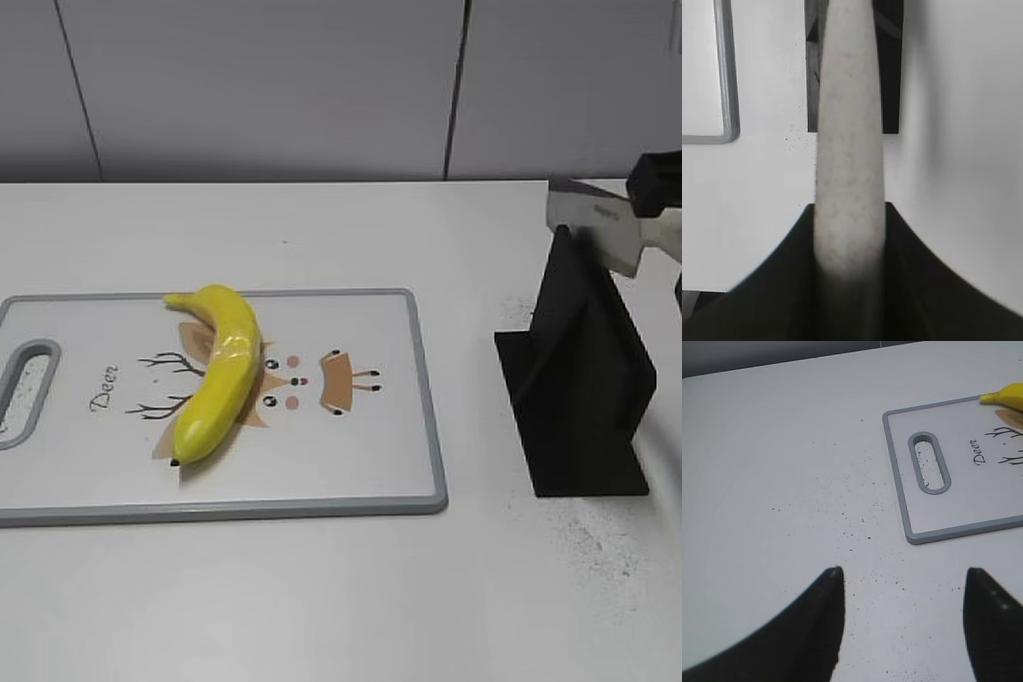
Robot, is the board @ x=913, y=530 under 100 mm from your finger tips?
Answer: No
